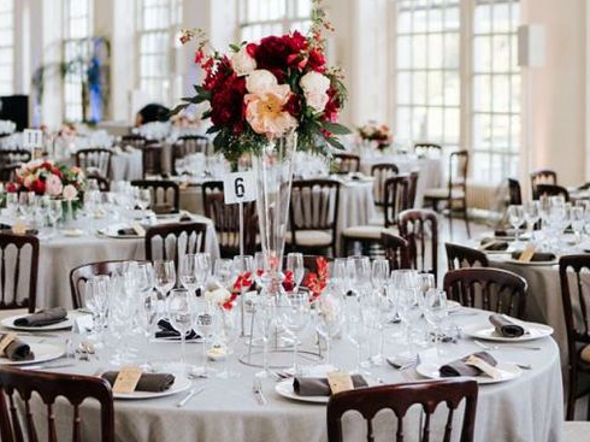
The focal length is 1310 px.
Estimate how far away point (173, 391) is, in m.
3.473
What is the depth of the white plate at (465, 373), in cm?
370.7
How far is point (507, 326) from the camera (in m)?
4.254
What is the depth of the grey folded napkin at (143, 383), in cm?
354.1
